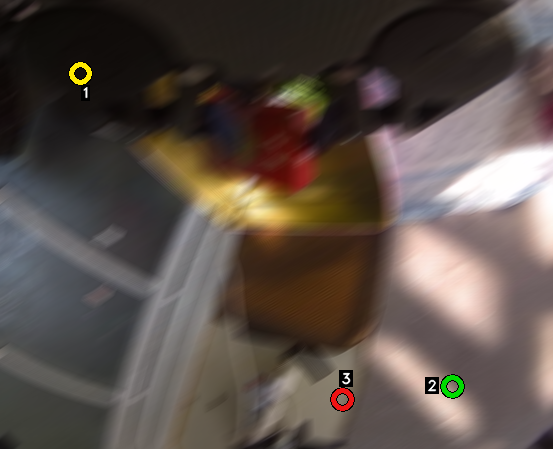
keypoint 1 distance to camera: 4.8 centimetres
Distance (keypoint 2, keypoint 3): 16.2 centimetres
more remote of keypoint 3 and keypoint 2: keypoint 3
